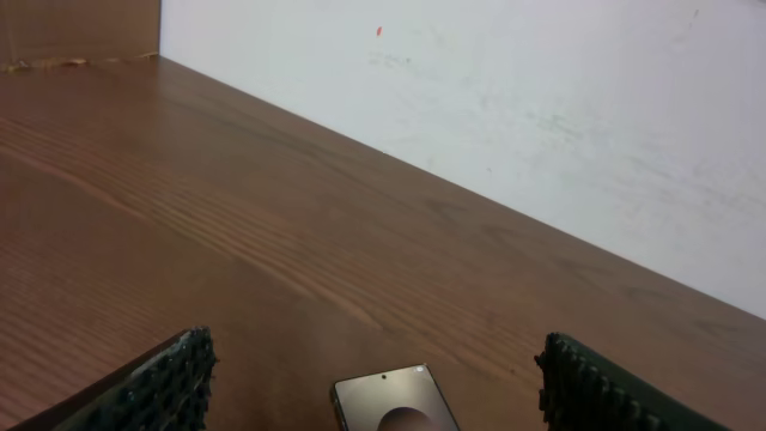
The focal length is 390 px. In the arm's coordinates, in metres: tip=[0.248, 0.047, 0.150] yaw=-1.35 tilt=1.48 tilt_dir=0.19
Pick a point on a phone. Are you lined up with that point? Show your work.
Phone: pixel (391, 400)
Going straight down, the gripper lands: below the image
Gap right in the image ~ 0.057 m
Gap up in the image ~ 0.091 m
Image right, in the arm's axes = (cos(yaw), sin(yaw)) = (cos(-1.35), sin(-1.35)) = (0.219, -0.976)
Image up, in the arm's axes = (-sin(yaw), cos(yaw)) = (0.976, 0.219)
Move = gap right * image right + gap up * image up = 0.057 * (0.219, -0.976) + 0.091 * (0.976, 0.219) = (0.101, -0.036) m
Goal = tip + move = (0.248, 0.047) + (0.101, -0.036) = (0.349, 0.011) m
Length of the move = sqrt(0.101**2 + (-0.036)**2) = 0.107 m
Lined up (within 0.02 m)? 0.107 >= 0.02, so no
